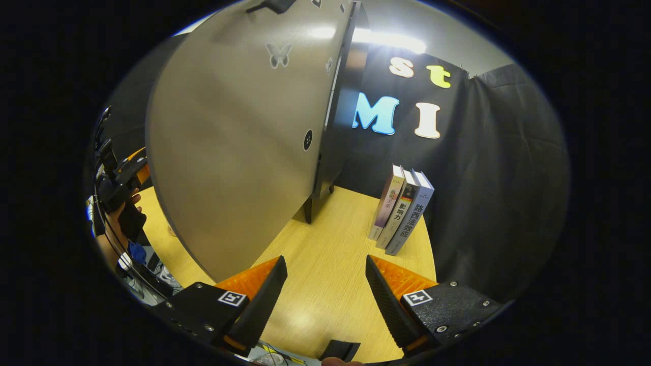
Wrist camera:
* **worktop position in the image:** (331, 264)
